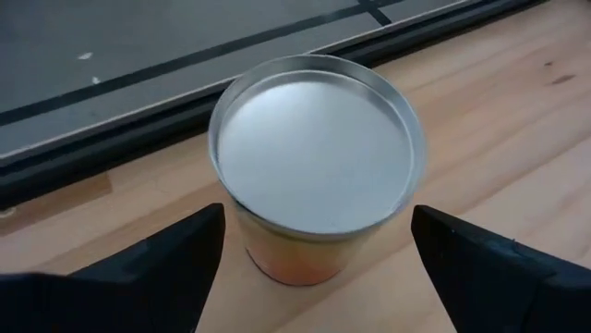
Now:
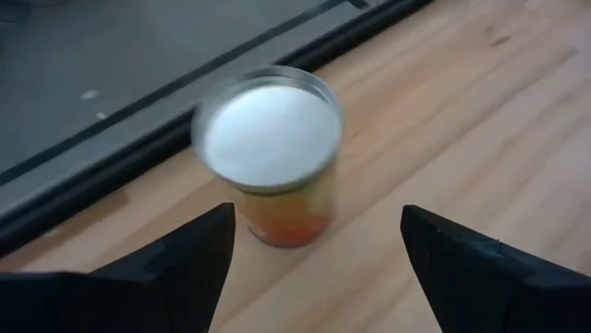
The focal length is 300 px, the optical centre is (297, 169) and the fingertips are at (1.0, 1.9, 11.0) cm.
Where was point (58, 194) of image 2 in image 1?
[19, 169]
